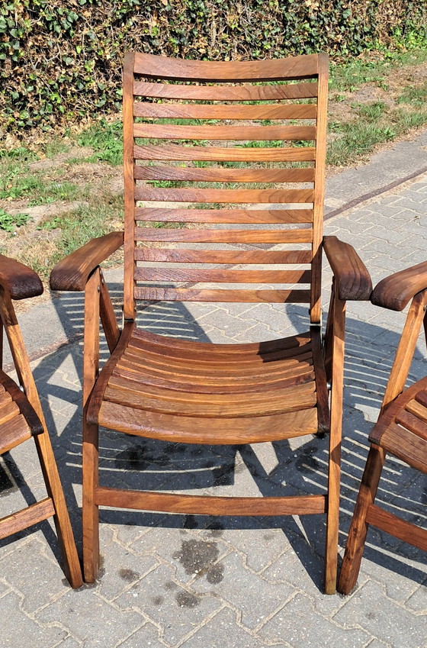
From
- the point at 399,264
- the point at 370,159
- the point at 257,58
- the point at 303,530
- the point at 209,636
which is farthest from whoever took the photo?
the point at 257,58

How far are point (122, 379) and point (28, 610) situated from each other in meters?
0.78

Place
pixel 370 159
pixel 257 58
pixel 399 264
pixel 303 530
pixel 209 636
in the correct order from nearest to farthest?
pixel 209 636, pixel 303 530, pixel 399 264, pixel 370 159, pixel 257 58

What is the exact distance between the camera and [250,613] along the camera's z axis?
2291 mm

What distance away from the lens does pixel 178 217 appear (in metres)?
2.96

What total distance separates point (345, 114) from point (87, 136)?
2.69m

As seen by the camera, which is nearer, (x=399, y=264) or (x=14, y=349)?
(x=14, y=349)

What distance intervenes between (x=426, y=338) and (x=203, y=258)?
3.01ft

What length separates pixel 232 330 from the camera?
12.7 ft

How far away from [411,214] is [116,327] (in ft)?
10.7

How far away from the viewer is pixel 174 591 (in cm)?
237

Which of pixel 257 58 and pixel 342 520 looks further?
pixel 257 58

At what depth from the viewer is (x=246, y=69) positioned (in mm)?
2855

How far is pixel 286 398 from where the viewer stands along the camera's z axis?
7.45ft

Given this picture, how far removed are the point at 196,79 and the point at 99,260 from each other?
2.97 ft

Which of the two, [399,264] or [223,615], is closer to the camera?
[223,615]

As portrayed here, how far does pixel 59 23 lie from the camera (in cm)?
627

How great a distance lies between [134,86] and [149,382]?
119 centimetres

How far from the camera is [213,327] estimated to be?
3.91 m

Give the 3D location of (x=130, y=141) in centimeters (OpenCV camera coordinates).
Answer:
(-33, -72, 286)

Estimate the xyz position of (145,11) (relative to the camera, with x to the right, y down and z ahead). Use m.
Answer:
(-0.64, -2.94, 6.84)

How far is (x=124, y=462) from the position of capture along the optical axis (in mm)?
2957

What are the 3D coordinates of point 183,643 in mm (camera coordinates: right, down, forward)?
(-91, 964, 2195)
